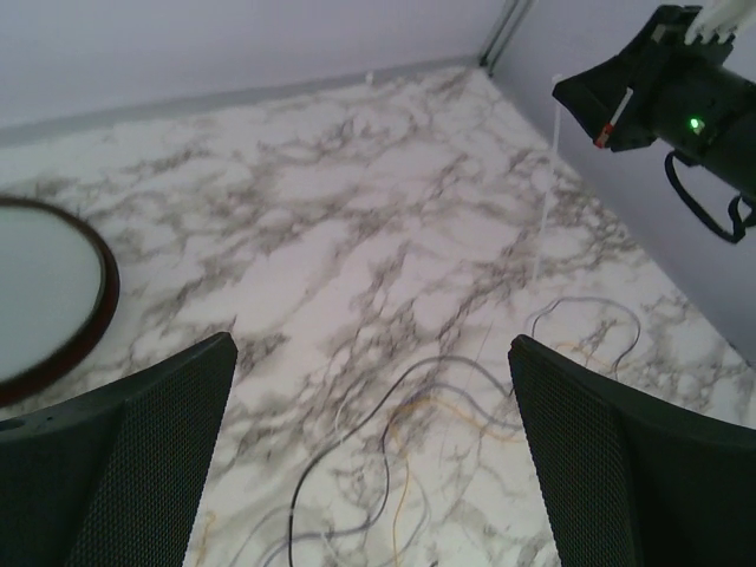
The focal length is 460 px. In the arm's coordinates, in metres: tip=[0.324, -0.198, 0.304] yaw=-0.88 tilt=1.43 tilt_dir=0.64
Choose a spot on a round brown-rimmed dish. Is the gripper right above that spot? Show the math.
Round brown-rimmed dish: pixel (53, 366)
Where the gripper would land: (262, 480)
Error right in the picture ≈ -0.175 m
Error up in the picture ≈ 0.072 m
Picture right, in the arm's axes = (cos(yaw), sin(yaw)) = (cos(-0.88), sin(-0.88)) = (0.637, -0.771)
Picture up, in the arm's axes = (-sin(yaw), cos(yaw)) = (0.771, 0.637)
Move = error right × picture right + error up × picture up = -0.175 × (0.637, -0.771) + 0.072 × (0.771, 0.637) = (-0.056, 0.181) m
Goal = tip + move = (0.324, -0.198) + (-0.056, 0.181) = (0.268, -0.017) m
Distance to move = √((-0.056)² + 0.181²) = 0.189 m
Lined up (within 0.02 m)? 0.189 ≥ 0.02, so no
